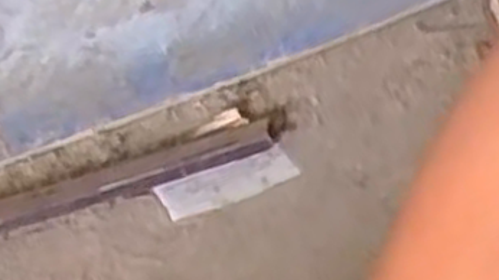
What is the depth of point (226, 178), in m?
0.697
